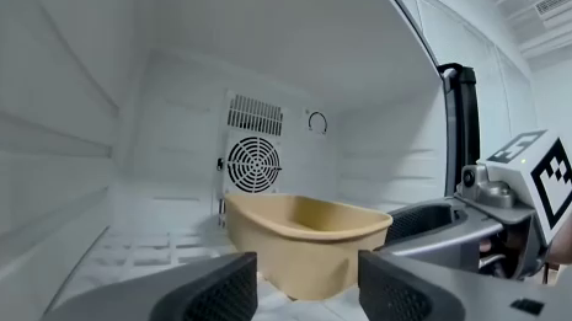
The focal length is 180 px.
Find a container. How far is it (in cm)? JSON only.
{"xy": [308, 241], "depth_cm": 8.9}
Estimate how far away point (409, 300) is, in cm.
5.2
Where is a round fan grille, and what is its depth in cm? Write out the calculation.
Location: (252, 160)
Edge pixels: (227, 170), (278, 159)
Size in the image = √((278 − 227)² + (170 − 159)²) = 52 px
Real size ≈ 7.8 cm
Distance = focal length × real size / size in the image = 180 × 7.8 / 52 = 27.0 cm
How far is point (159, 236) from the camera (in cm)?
18.8
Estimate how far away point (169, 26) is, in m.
0.137
